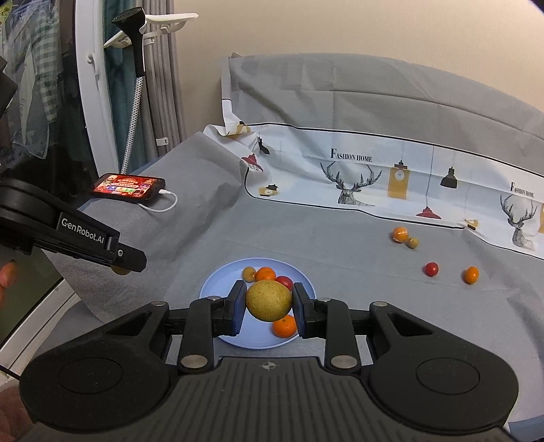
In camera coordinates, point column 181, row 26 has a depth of 0.596 m.
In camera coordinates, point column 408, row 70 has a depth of 0.549 m.
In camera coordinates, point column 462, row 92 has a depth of 0.503 m.
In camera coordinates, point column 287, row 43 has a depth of 0.742 m.
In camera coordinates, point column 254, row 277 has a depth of 0.462 m.
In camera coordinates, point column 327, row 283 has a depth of 0.470 m.
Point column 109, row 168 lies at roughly 1.011 m from the camera.
